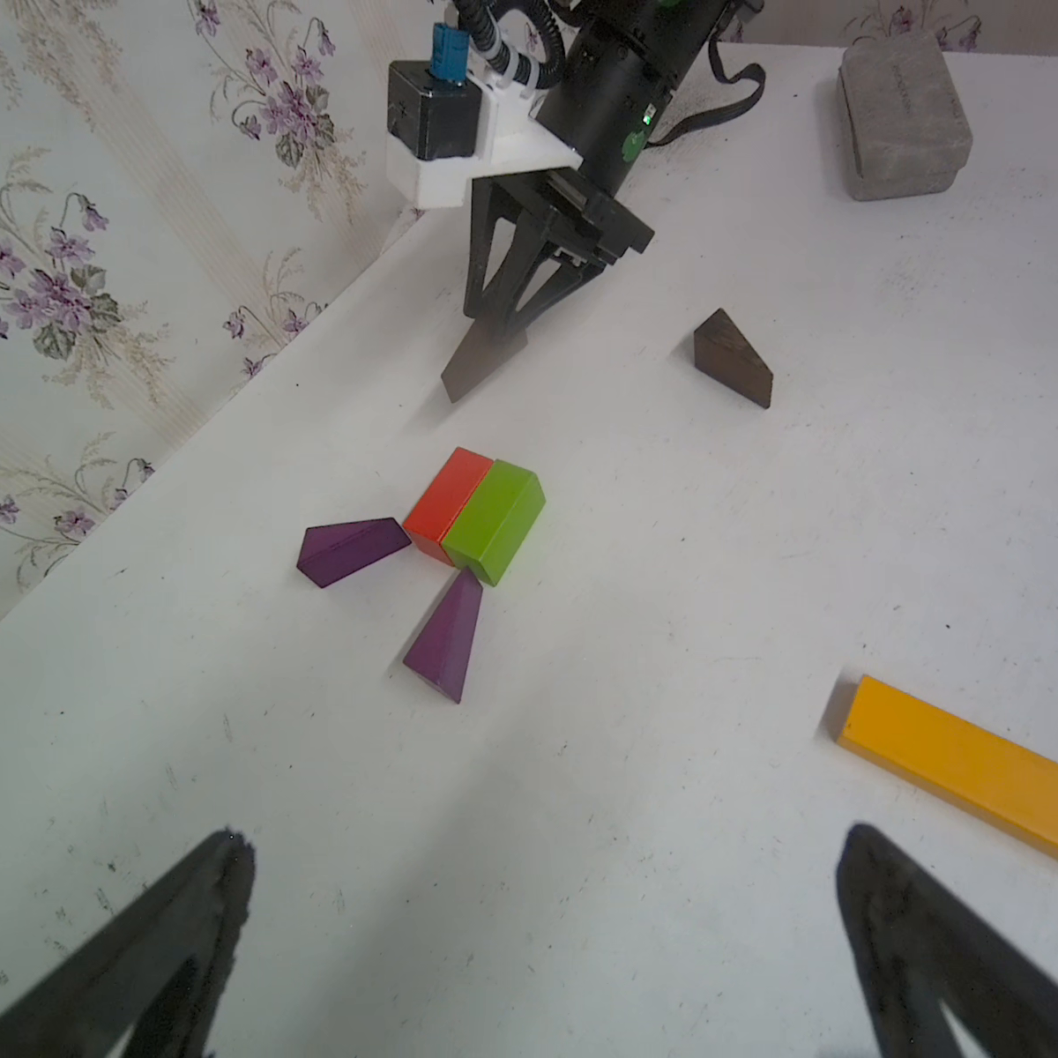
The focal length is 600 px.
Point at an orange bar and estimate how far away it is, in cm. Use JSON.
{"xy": [1050, 806], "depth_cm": 22.4}
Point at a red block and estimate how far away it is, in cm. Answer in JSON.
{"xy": [462, 472], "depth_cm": 35.6}
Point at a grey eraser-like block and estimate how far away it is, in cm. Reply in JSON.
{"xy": [903, 115], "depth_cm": 42.6}
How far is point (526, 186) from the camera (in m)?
0.297
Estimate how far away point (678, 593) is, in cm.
31.7
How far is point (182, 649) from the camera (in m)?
0.376
